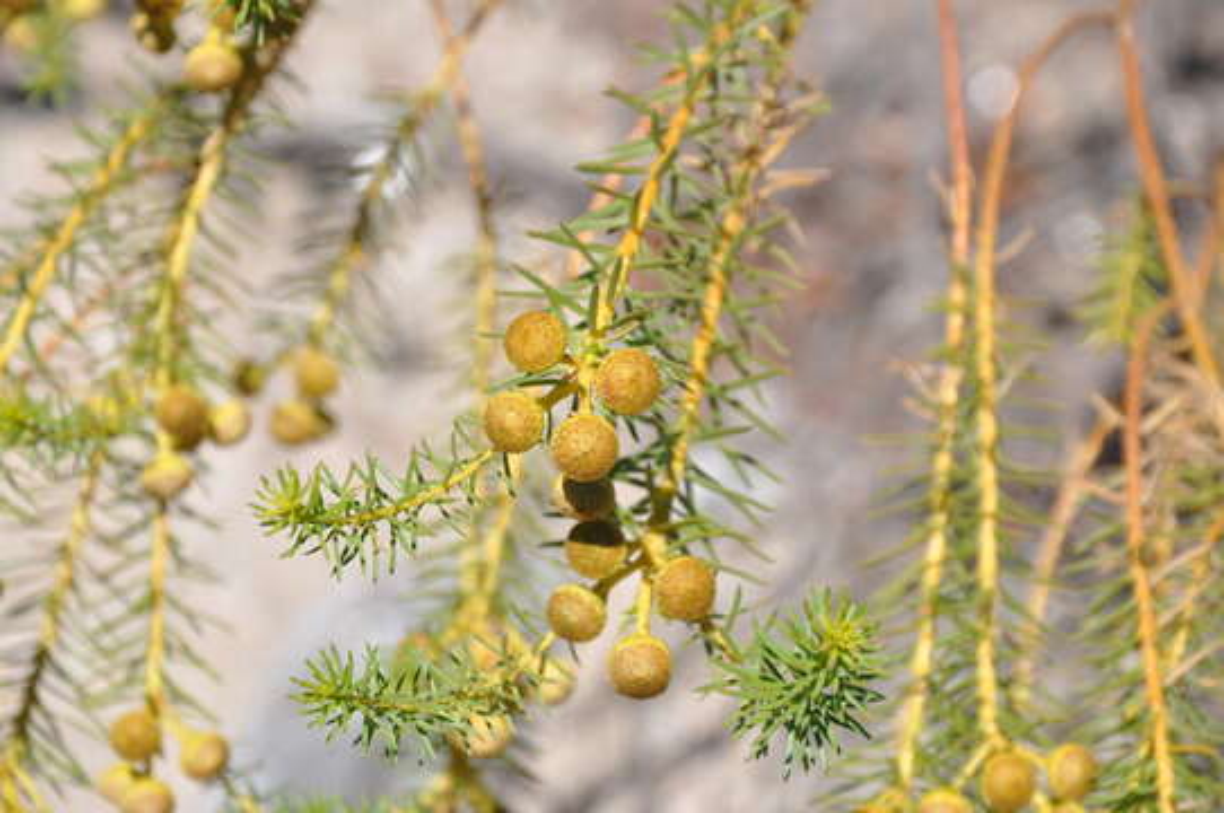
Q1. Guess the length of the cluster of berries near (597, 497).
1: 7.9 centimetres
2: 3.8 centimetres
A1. 2

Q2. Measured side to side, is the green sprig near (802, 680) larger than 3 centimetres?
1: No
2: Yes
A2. 1

